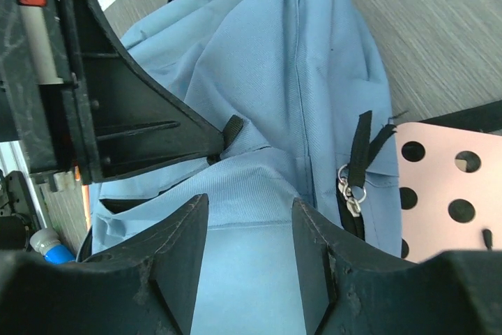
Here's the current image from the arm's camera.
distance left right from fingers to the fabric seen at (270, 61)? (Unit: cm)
1.4 centimeters right
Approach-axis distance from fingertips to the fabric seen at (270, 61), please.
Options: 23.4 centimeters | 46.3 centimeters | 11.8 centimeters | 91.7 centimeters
11.8 centimeters
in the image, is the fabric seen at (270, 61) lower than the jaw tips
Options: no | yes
no
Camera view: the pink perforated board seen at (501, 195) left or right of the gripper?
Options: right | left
right
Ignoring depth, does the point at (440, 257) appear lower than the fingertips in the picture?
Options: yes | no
yes
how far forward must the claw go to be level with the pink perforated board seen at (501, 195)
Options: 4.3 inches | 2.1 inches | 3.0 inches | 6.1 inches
2.1 inches
